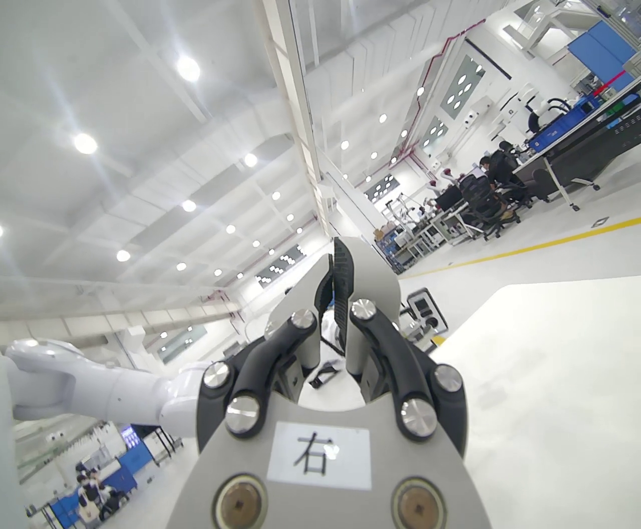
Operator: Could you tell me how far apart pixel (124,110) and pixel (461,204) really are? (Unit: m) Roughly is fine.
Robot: 5.1
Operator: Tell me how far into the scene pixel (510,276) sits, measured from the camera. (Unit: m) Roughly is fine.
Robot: 2.3
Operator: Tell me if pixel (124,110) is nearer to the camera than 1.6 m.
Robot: no
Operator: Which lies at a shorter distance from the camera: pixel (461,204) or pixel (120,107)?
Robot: pixel (120,107)
